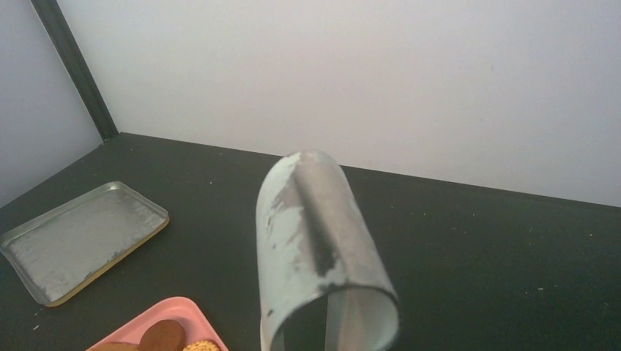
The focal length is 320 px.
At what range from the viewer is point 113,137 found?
0.776m

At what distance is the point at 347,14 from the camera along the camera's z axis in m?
0.454

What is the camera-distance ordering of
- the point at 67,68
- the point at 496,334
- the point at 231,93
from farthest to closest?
the point at 67,68 > the point at 231,93 > the point at 496,334

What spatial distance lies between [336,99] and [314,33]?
0.360ft

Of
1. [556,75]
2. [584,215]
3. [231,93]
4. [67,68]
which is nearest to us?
[556,75]

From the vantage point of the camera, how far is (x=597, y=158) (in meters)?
0.456

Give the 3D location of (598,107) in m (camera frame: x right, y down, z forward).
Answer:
(0.390, -0.092, 0.420)

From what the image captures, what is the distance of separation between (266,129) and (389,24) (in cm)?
29.3

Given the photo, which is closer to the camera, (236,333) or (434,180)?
(236,333)

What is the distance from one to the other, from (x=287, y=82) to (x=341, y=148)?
0.504ft

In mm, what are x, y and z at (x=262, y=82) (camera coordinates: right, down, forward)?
(-79, -168, 565)

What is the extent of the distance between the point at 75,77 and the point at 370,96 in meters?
0.637

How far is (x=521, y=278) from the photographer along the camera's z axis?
0.382 m

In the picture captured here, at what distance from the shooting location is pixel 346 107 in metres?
0.541

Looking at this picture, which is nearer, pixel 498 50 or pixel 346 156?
pixel 498 50

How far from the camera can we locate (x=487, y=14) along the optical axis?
1.313ft

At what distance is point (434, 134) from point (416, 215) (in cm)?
14.0

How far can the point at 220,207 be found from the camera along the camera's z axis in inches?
20.26

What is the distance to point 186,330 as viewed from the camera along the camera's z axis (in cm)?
34.5

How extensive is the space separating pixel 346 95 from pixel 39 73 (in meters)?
0.613

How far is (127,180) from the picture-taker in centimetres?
58.9

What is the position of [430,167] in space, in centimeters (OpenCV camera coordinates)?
(21.7, -1.6, 55.3)

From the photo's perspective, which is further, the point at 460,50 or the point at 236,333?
the point at 460,50
